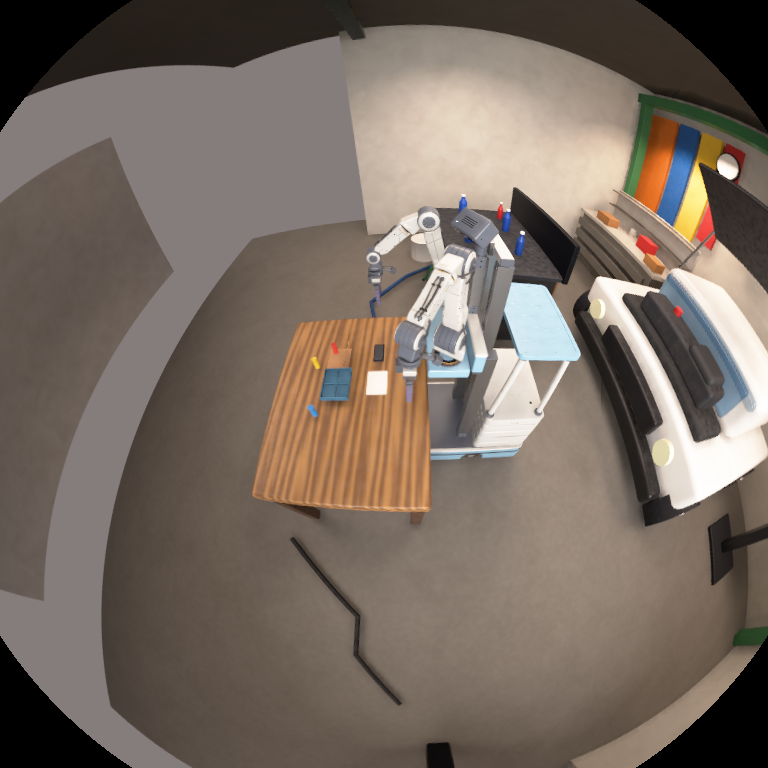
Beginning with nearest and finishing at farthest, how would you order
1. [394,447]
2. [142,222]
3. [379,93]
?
1. [394,447]
2. [379,93]
3. [142,222]

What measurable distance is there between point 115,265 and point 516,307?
6.094 metres

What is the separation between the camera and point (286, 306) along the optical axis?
3.143 m

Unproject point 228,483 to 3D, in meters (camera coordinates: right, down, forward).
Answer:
(-1.283, 0.821, 1.937)

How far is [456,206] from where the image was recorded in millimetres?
3550

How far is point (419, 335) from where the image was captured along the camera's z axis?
0.667 meters

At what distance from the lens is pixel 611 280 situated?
1.949 metres

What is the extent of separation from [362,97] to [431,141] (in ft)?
3.737

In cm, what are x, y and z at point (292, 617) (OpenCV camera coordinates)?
(-62.2, 158.7, 133.7)

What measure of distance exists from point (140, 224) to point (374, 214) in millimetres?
4788

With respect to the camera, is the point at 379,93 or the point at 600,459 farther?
the point at 379,93

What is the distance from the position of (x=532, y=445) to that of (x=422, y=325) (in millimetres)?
1742

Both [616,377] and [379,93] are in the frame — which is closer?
[616,377]

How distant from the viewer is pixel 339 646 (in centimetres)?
121.4

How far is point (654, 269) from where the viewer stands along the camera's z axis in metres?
1.864

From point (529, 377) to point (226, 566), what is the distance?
8.288 feet

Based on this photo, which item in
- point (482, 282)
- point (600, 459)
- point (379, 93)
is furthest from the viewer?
point (379, 93)

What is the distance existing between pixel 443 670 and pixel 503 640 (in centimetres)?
43.6

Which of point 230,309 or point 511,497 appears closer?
point 511,497

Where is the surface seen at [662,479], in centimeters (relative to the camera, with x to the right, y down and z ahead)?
(201.8, 69.2, 118.7)

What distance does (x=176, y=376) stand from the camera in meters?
2.697

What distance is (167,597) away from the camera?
1.316 meters

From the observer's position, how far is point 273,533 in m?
1.702
